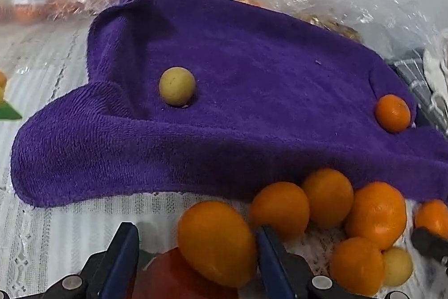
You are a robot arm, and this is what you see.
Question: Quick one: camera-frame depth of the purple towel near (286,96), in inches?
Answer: 8.6 inches

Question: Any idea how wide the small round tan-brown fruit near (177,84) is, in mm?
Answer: 23 millimeters

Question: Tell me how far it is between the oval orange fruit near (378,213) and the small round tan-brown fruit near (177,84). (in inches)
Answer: 5.6 inches

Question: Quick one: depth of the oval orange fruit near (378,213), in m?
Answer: 0.127 meters

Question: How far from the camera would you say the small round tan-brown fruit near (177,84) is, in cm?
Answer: 16.5 centimeters

